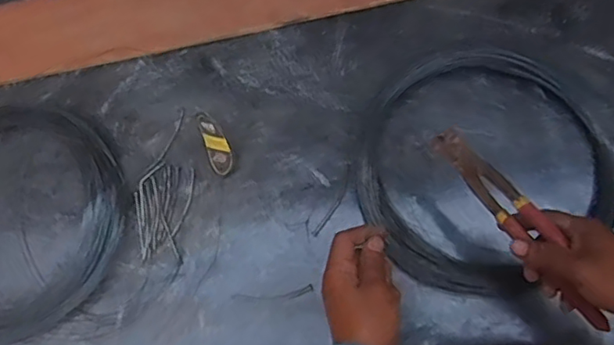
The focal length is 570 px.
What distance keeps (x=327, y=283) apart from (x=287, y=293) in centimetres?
17.6

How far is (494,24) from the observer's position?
73.3cm

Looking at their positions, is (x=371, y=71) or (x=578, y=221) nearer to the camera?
(x=578, y=221)

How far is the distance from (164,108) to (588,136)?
1.723ft

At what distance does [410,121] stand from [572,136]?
0.190 meters

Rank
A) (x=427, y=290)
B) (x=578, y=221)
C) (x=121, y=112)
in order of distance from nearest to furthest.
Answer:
(x=578, y=221)
(x=427, y=290)
(x=121, y=112)

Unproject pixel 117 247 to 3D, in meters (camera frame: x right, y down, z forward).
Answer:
(-0.234, 0.091, 0.704)

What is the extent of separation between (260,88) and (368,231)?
283 mm

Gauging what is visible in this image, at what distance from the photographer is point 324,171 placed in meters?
0.710

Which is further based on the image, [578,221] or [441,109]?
[441,109]

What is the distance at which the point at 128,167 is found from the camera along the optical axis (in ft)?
2.372

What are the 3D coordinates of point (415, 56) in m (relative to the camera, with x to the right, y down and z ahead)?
(0.136, -0.147, 0.716)

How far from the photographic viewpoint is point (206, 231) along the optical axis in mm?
704

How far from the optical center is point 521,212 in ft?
1.772

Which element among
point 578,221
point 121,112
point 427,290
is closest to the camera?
point 578,221

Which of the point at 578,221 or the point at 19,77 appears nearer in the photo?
the point at 578,221

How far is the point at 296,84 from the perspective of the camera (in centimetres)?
73.8

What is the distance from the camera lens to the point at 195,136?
2.395 feet

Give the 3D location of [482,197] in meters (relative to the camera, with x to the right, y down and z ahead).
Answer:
(0.170, 0.023, 0.565)

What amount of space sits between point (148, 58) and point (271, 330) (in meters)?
0.389

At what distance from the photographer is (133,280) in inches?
27.47

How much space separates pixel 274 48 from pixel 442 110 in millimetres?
231

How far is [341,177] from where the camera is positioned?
70.5cm
